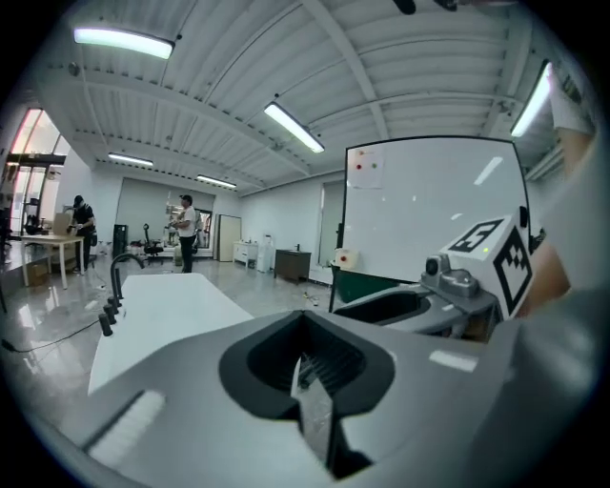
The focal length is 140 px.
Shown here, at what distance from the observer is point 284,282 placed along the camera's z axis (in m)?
3.257

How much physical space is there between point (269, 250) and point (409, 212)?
150.33 inches

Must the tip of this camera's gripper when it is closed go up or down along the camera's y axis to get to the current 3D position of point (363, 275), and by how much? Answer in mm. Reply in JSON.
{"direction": "down", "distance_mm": 131}

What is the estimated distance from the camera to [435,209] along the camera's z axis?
0.585 meters

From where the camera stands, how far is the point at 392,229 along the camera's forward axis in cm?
72.1

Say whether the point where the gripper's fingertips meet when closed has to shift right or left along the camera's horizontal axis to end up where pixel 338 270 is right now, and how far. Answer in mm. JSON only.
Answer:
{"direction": "right", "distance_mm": 217}

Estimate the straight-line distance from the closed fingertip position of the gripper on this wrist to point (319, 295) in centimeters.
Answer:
265.6

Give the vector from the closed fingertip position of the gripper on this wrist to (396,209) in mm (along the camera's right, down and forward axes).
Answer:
(505, -253, 599)

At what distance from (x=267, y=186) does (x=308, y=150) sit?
2112 millimetres

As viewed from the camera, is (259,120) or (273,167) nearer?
(259,120)

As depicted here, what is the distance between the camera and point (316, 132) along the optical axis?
203.2 centimetres

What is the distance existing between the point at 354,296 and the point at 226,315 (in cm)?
200.1

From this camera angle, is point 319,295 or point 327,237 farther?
point 327,237

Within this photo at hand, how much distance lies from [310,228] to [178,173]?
14.933ft

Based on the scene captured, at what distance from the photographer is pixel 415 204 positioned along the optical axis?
0.647m

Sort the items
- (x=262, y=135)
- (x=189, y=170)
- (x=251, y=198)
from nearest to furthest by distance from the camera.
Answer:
1. (x=262, y=135)
2. (x=189, y=170)
3. (x=251, y=198)

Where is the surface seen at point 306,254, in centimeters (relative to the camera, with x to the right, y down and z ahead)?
(6.5, 20.8, 332.5)

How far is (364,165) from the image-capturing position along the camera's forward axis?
80.7 cm

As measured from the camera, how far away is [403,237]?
685mm

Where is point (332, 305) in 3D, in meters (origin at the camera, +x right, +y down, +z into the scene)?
(0.191, 0.407, 0.916)

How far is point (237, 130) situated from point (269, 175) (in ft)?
7.065

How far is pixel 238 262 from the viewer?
15.963 ft

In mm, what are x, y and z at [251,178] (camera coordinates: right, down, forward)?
(-1577, -2000, 3971)

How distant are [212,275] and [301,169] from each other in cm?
319.8

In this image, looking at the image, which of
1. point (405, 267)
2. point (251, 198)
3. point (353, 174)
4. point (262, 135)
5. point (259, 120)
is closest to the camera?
point (405, 267)

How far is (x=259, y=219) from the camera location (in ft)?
15.086

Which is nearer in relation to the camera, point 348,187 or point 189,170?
point 348,187
